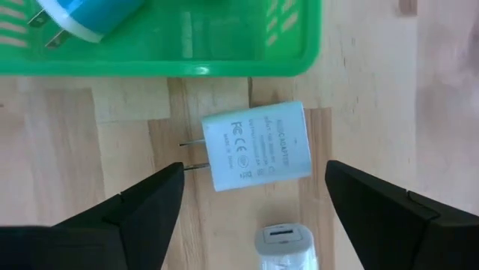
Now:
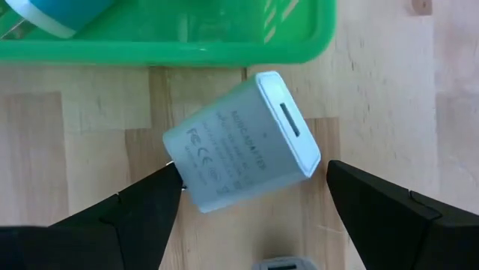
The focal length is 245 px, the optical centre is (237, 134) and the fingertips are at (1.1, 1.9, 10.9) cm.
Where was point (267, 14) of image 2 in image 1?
[269, 19]
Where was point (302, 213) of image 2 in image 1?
[299, 188]
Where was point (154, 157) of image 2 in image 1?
[175, 143]
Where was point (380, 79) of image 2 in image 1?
[368, 73]
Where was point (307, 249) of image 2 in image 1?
[303, 217]
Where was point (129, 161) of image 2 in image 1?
[153, 147]
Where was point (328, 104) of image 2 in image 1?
[322, 96]
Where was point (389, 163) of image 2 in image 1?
[374, 147]
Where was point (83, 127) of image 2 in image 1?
[112, 118]
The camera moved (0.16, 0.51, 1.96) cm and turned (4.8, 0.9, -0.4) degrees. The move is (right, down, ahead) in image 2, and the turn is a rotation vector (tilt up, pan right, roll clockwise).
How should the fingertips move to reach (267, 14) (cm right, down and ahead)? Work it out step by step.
In image 1: (269, 19)
Lens distortion: small
With the camera's turn undone = (269, 19) rotated by (-4.8, -0.9, 0.4) degrees = (265, 44)
Shift in y = 44 − 14 = 30 px
Pixels from centre = 44 − 134 = -90 px
Depth = (focal length × move down − pixels from centre × move ahead) / shift = (245 × 0.51 − (-90) × 1.96) / 30 = (124.95 − (-176.4)) / 30 = 301.35 / 30 = 10.0 cm
Right of the camera = (x − centre x) × depth / focal length = (267 − 237) × 10.0 / 245 = 1.2 cm
Down from the camera = (y − centre y) × depth / focal length = (14 − 134) × 10.0 / 245 = -4.9 cm
From the fingertips = (right, down, depth) − fingertips = (1.2, -4.9, 10.0) − (1.1, 1.9, 10.9) = (0.1, -6.8, -0.9) cm
Between the fingers? no
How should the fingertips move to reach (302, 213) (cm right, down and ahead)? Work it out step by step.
In image 1: (299, 188)
Lens distortion: small
With the camera's turn undone = (299, 188) rotated by (-4.8, -0.9, 0.4) degrees = (296, 210)
Shift in x = 296 − 302 = -6 px, too small to triangulate
Depth ≈ 11.3 cm
Right of the camera = (x − centre x) × depth / focal length = (302 − 237) × 11.3 / 245 = 3.0 cm
Down from the camera = (y − centre y) × depth / focal length = (213 − 134) × 11.3 / 245 = 3.6 cm
From the fingertips = (right, down, depth) − fingertips = (3.0, 3.6, 11.3) − (1.1, 1.9, 10.9) = (1.9, 1.7, 0.4) cm
Between the fingers? no
